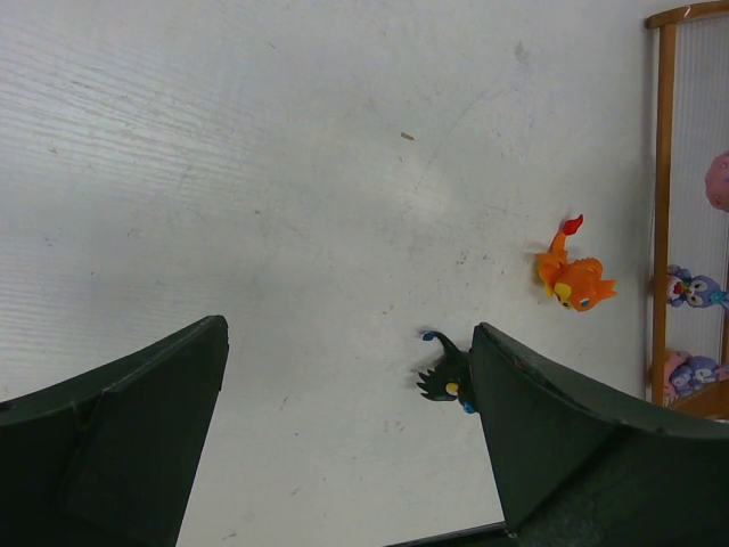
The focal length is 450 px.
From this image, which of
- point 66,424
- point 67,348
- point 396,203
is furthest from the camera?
point 396,203

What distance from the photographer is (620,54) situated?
418 mm

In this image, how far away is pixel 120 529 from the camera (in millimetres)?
87

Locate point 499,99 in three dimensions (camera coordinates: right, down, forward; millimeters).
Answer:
(111, -144, 360)

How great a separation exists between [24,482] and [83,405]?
1.6cm

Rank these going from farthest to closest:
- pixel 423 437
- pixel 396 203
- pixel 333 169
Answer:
pixel 423 437, pixel 396 203, pixel 333 169

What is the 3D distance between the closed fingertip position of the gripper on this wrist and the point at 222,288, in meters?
0.157

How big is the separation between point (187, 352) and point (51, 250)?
0.170 meters

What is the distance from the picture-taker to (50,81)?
220mm

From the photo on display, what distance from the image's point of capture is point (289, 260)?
0.301 meters

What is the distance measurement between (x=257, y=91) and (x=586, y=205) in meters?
0.333

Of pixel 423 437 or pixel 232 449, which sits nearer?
pixel 232 449

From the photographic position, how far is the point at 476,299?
1.286ft

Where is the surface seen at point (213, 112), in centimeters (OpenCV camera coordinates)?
(-8.6, -9.7, 25.9)

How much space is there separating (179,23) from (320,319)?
0.199 m

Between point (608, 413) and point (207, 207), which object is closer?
point (608, 413)

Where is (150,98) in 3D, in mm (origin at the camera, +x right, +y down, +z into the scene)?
(-115, -98, 242)

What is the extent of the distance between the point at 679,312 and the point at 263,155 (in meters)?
0.557

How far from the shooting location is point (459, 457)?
42.4cm

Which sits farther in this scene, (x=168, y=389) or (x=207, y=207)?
(x=207, y=207)

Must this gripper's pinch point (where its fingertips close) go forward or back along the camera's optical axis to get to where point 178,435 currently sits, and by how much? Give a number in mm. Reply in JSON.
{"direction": "back", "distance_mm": 37}

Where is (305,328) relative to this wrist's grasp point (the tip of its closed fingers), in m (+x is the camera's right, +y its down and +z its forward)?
(-0.035, 0.018, 0.168)

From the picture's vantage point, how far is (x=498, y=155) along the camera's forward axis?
371 mm

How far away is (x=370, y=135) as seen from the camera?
1.020 feet

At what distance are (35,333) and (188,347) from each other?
0.177 metres

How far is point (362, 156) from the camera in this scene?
1.022 feet

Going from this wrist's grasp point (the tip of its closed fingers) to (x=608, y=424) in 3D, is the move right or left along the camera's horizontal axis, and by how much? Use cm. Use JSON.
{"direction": "right", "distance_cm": 4.2}
